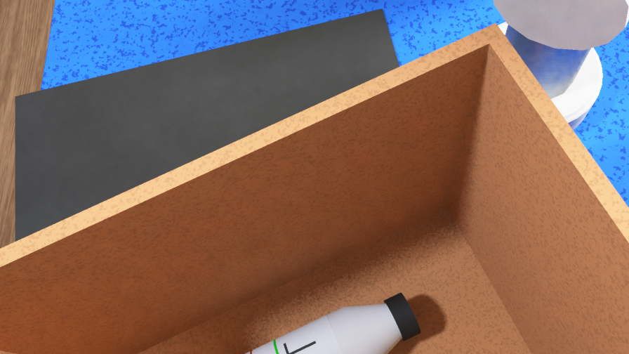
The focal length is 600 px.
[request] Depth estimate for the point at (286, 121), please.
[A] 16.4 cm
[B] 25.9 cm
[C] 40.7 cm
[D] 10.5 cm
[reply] B
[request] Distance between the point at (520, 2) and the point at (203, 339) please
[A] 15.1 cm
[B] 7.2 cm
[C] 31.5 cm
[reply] C
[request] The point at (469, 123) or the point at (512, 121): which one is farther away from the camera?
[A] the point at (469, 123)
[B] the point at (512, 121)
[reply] A
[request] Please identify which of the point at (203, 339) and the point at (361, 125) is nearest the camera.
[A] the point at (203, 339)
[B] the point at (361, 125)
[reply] B
